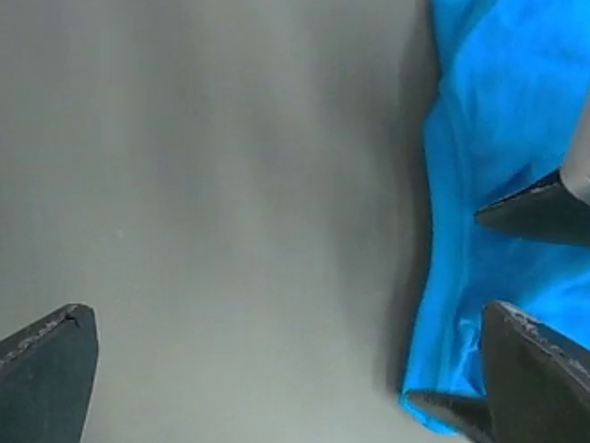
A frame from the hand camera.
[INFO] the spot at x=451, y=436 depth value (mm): 386
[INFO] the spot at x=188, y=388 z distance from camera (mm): 335
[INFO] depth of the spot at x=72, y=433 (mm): 133
